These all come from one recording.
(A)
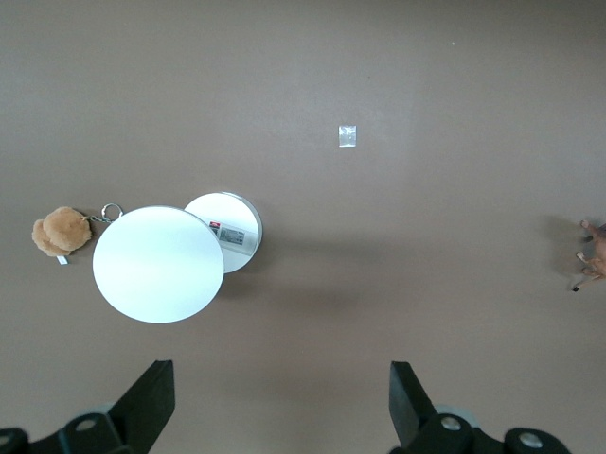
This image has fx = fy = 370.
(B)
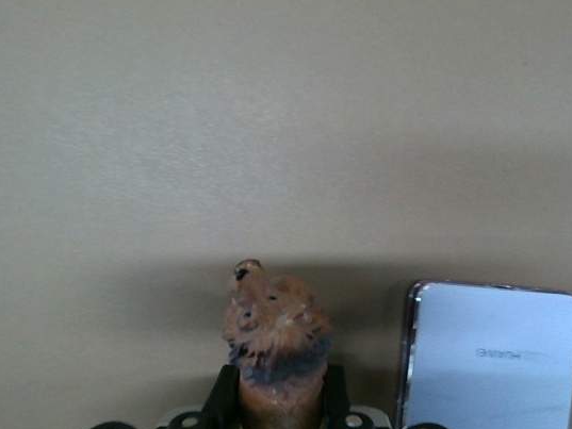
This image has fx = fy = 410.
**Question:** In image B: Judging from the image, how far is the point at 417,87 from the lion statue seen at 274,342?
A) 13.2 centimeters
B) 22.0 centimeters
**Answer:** A)

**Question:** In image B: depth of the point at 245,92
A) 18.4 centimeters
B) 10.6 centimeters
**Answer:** A)

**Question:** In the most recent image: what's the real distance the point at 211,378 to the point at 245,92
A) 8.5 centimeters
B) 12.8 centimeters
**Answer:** B)

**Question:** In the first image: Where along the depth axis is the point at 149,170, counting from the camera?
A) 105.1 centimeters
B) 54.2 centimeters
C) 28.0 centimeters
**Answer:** B)

